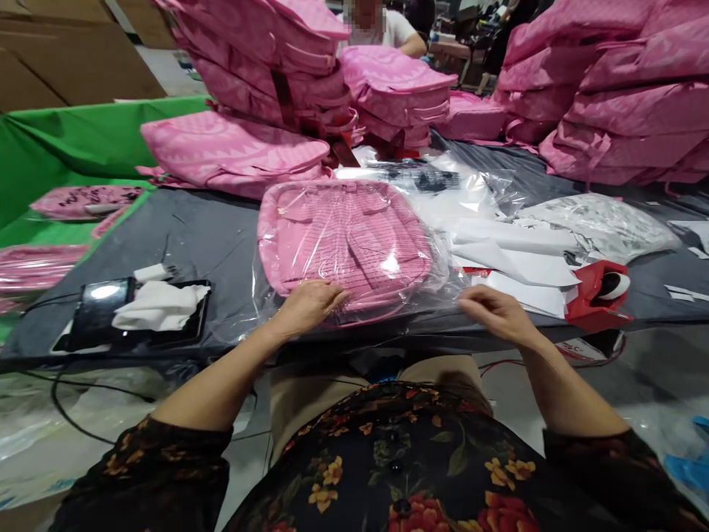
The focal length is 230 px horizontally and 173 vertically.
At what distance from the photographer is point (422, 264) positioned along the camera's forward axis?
0.42 meters

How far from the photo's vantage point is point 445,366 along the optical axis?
490 millimetres

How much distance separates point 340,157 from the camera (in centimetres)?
85.4

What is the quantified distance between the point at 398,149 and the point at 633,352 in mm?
1907

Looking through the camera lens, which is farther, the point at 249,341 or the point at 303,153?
the point at 303,153

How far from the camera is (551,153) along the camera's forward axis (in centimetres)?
86.8

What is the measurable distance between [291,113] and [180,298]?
71.9cm

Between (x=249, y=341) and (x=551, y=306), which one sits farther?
(x=551, y=306)

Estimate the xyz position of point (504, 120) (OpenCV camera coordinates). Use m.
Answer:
(0.693, -0.894, 0.979)

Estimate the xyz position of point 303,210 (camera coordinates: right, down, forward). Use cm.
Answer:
(-11.5, -17.6, 58.6)

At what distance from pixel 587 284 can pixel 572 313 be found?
0.314ft

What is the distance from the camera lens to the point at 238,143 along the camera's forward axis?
75.1cm

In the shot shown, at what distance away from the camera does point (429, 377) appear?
18.59 inches

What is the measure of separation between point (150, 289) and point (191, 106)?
153.0 centimetres

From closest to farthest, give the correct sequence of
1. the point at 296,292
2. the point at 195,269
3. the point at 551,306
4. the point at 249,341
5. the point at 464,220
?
the point at 249,341, the point at 296,292, the point at 551,306, the point at 195,269, the point at 464,220

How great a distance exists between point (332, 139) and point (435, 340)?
0.92m

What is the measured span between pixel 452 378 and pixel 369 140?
1108mm

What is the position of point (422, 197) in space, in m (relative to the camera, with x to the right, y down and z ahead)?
(0.233, -0.307, 0.763)

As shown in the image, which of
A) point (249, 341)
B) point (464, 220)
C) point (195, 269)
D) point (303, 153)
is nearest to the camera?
point (249, 341)

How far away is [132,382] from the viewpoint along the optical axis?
653 mm

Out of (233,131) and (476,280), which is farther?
(233,131)

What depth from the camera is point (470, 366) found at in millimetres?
491

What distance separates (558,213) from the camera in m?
0.62
